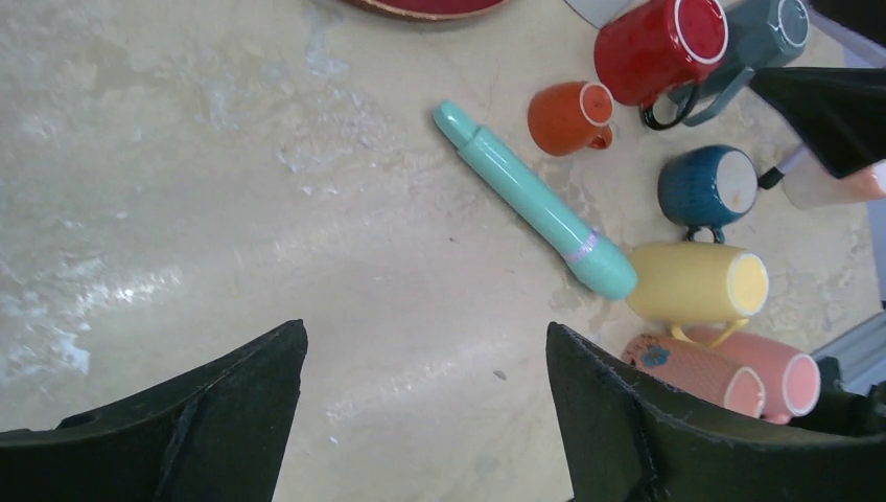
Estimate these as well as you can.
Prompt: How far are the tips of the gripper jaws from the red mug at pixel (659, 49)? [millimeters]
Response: roughly 368 millimeters

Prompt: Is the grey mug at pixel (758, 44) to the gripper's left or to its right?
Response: right

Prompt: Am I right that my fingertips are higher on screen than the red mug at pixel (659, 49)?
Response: no

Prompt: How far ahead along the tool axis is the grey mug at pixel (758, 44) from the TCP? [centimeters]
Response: roughly 32.7 centimeters

